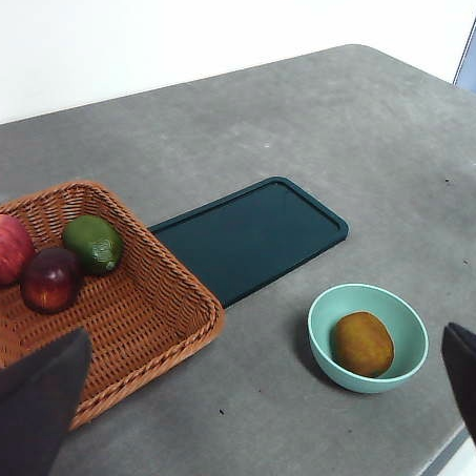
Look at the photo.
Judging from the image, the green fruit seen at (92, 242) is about 76mm long.
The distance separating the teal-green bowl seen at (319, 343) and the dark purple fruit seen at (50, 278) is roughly 282mm.
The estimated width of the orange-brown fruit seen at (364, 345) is 60mm.
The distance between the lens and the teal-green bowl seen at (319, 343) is 507mm.
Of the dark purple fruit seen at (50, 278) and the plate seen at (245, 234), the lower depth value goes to the dark purple fruit.
